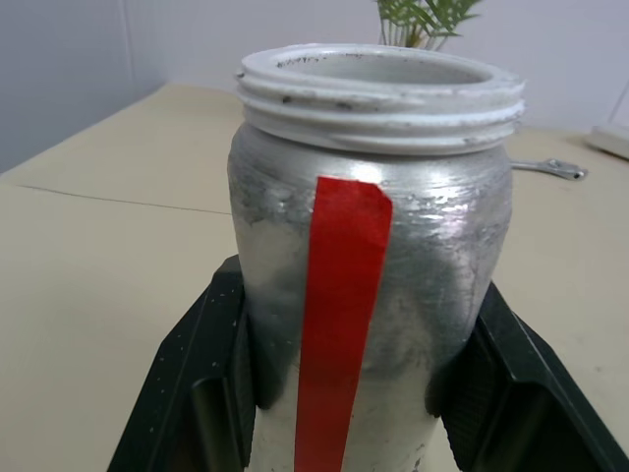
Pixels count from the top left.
<question>How far is the red strip at (339, 325) from point (264, 424), in mm? Roughly is fine. Leave out the unit.</question>
<answer>35</answer>
<question>Depth of point (445, 377) from the viewer, in mm? Roughly is fine. Leave out the unit.</question>
<answer>68</answer>
<question>Give me the depth of the red strip at (339, 325). (Unit: mm) Roughly is fine. Leave out the unit.</question>
<answer>58</answer>
<question>How far does point (283, 432) lie from the point of view of this shot, in mm? Roughly is fine. Leave out the unit.</question>
<answer>74</answer>
<question>How far into the scene is point (264, 424), counting from the camera, in mm? Roughly is fine. Leave out the unit.</question>
<answer>78</answer>
<question>distance from point (346, 354) to point (392, 367), in mm? Roughly is fine. Leave out the unit.</question>
<answer>8</answer>
<question>How far is it from point (404, 450) over to point (455, 341), in mm? Roughly is fine. Leave out the unit.</question>
<answer>28</answer>
<question>what depth is point (392, 367) at
(Unit: mm) Roughly is fine. Leave out the unit.</question>
<answer>62</answer>
